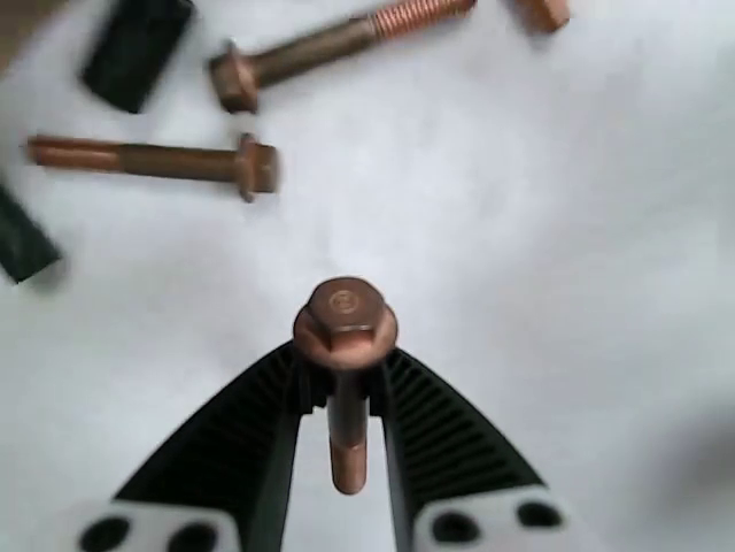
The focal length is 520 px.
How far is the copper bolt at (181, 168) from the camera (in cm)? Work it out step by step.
Real size ~ 6.6 cm
Endpoints: (62, 168), (277, 168)
Size in the image = 277 - 62 = 215 px
Distance = focal length * real size / size in the image = 520 * 6.6 / 215 = 16.0 cm
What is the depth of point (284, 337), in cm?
19.0
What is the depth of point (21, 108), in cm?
15.6
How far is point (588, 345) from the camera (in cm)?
19.0
